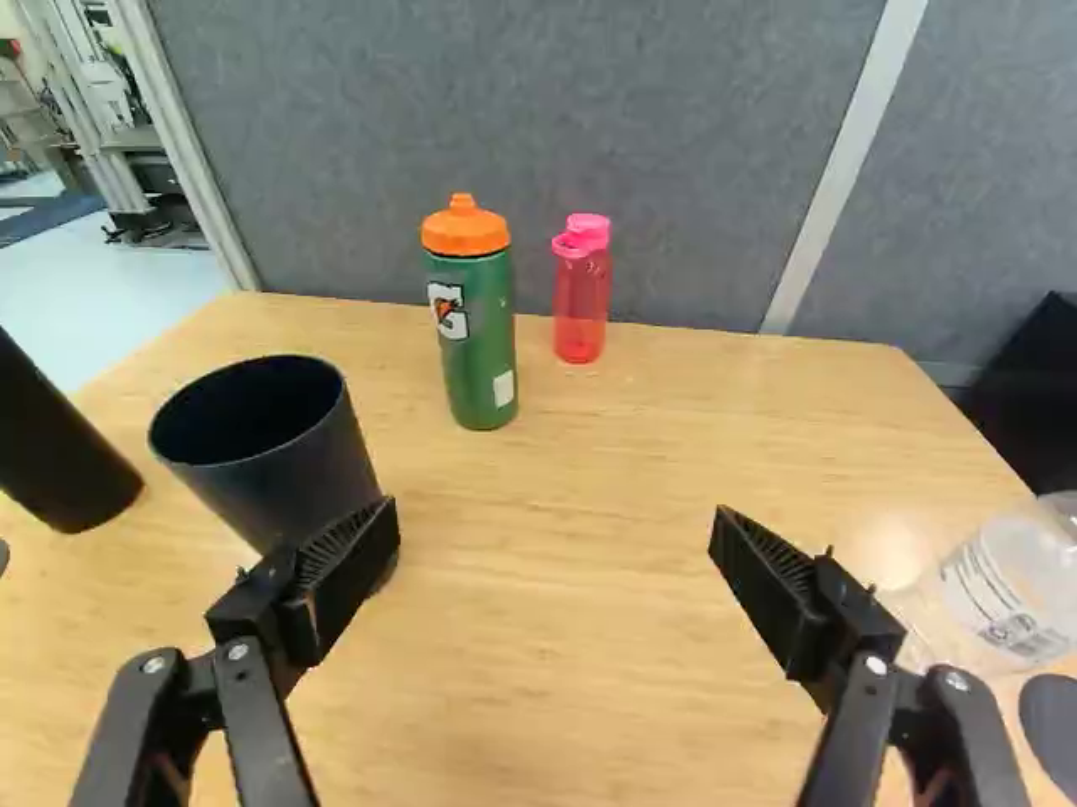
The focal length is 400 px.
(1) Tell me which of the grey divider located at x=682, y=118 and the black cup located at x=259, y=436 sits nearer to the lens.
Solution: I'd say the black cup.
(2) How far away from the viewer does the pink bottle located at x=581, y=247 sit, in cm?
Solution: Approximately 44 centimetres.
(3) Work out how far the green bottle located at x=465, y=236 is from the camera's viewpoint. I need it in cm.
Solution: The depth is 31 centimetres.
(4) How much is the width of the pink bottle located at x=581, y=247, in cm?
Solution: Something like 7 centimetres.
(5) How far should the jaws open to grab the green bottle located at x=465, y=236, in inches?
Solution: Around 3 inches, I'd say.
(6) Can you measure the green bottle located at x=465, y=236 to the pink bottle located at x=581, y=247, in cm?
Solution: Best guess: 17 centimetres.
